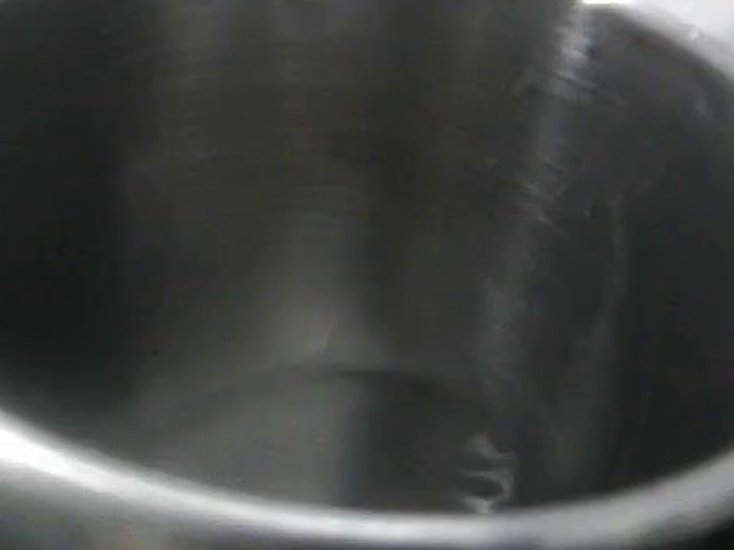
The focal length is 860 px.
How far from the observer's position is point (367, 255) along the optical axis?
5.71 inches

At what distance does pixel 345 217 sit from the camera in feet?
0.468

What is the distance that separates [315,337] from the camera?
0.491 feet

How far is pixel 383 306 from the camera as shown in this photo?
147 mm

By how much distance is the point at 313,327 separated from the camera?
0.489ft

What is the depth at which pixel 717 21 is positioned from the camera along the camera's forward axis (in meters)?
0.611
